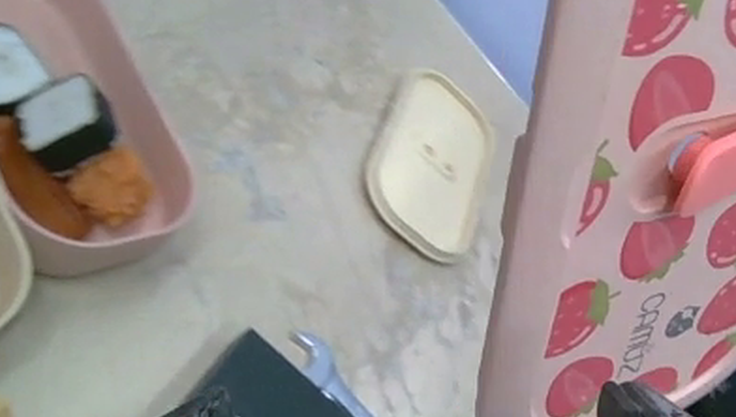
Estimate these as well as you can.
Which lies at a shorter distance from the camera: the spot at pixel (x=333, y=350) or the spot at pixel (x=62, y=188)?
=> The spot at pixel (x=62, y=188), it seems.
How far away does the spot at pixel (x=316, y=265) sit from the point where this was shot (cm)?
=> Depth: 53.1 cm.
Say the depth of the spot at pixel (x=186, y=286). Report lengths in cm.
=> I'd estimate 46.6 cm.
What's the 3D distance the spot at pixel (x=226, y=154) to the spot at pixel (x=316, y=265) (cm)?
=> About 9.1 cm.
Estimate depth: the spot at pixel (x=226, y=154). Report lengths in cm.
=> Roughly 53.4 cm from the viewpoint.
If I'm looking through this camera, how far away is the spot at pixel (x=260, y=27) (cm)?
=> The depth is 61.5 cm.
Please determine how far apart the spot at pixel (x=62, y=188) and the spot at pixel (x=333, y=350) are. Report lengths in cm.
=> About 18.0 cm.
